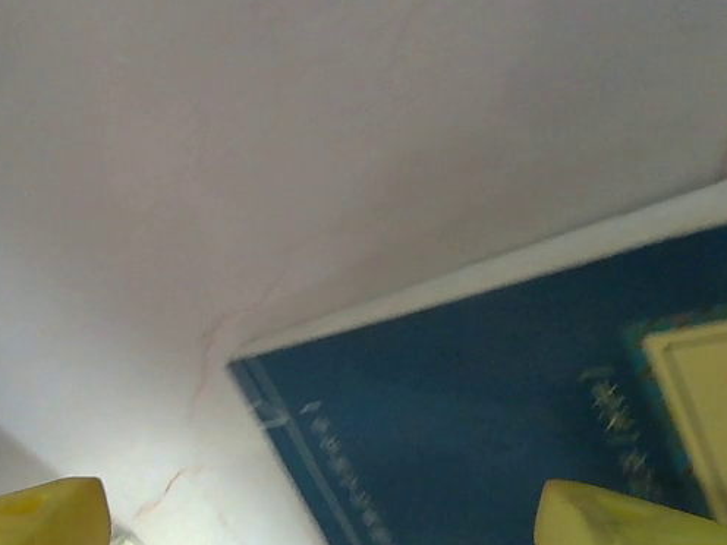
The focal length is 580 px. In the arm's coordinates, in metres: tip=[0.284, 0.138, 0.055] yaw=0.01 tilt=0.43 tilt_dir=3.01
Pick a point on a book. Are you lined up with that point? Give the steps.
Book: at (421, 412)
Going straight down, the gripper lands at: (386, 407)
Offset right in the picture ≈ 0.007 m
Offset up in the picture ≈ 0.000 m
Picture right, in the arm's axes = (cos(yaw), sin(yaw)) = (cos(0.01), sin(0.01)) = (1.000, 0.010)
Picture up, in the arm's axes = (-sin(yaw), cos(yaw)) = (-0.010, 1.000)
Move = offset right × picture right + offset up × picture up = 0.007 × (1.000, 0.010) + 0.000 × (-0.010, 1.000) = (0.007, 0.000) m
Target = tip + move = (0.284, 0.138) + (0.007, 0.000) = (0.291, 0.138) m
Length of the move = √(0.007² + 0.000²) = 0.007 m
Lined up (within 0.02 m)? 0.007 < 0.02, so yes
